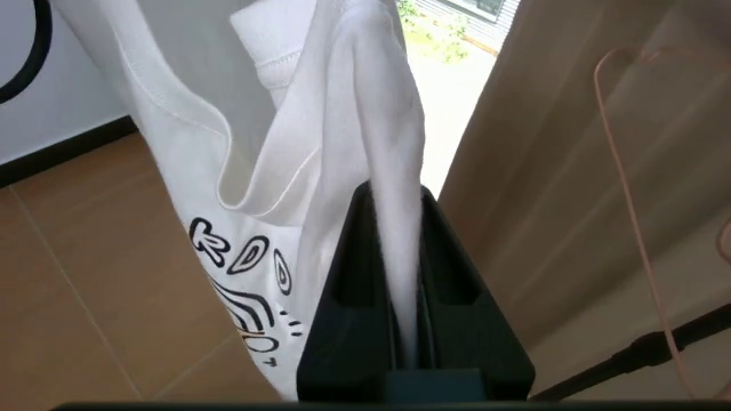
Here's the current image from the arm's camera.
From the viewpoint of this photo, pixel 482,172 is 539 mm away.
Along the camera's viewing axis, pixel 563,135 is 440 mm out.
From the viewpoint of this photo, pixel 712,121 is 339 mm away.
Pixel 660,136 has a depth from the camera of 371 mm.
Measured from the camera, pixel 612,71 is 378 mm away.
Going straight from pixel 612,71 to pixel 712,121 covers 97 mm.
